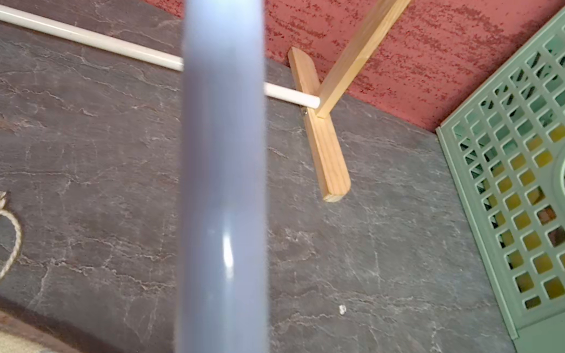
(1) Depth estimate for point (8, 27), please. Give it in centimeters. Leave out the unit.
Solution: 29.6
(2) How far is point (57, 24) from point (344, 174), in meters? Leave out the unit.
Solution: 0.308
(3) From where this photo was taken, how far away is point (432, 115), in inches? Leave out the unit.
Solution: 21.6
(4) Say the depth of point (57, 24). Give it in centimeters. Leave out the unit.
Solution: 29.8
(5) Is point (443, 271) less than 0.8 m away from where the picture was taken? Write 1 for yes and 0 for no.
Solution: 1
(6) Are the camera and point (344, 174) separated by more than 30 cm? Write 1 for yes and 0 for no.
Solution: 1
